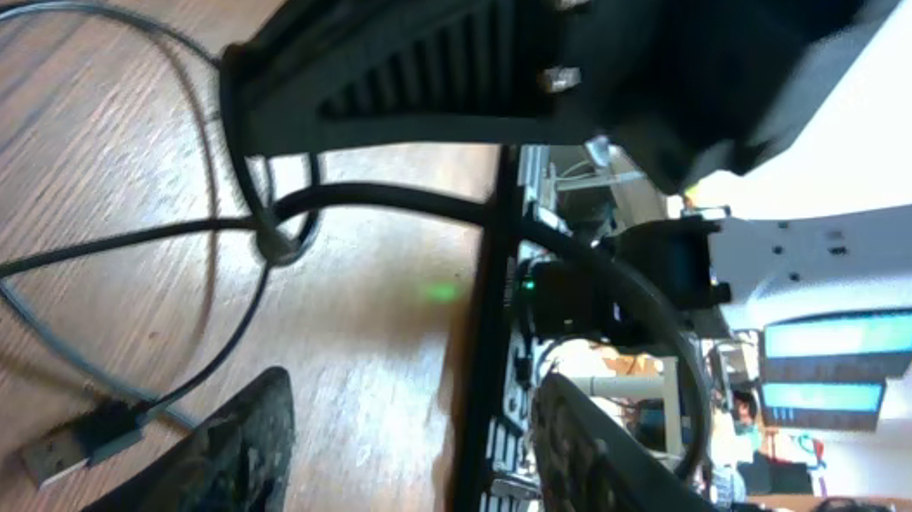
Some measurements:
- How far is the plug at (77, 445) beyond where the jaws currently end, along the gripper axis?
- 0.046 m more.
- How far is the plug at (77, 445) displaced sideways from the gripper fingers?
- It comes to 0.104 m left.
